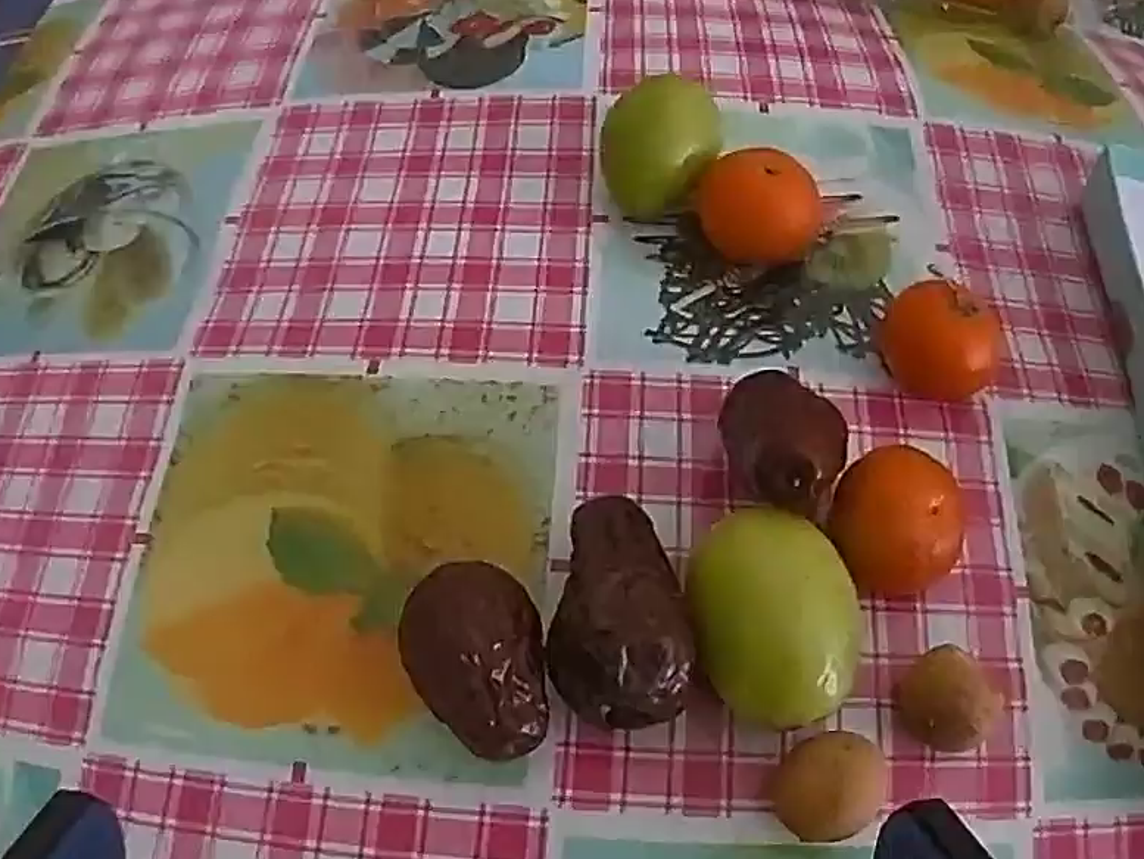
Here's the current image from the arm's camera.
If the orange at (897, 523) and the wrinkled dark date at (471, 623) traded places, would the wrinkled dark date at (471, 623) then be on the left or right of the orange at (897, 523) in the photo?
right
If a tracker's offset is estimated x minus true x (rightward positive), and it put the estimate on the orange at (897, 523) when the truth was the wrinkled dark date at (471, 623), is the offset negative or positive?
positive
Seen through the front of a slide of this image, which side holds the large green fruit at (773, 603), left or right?
right
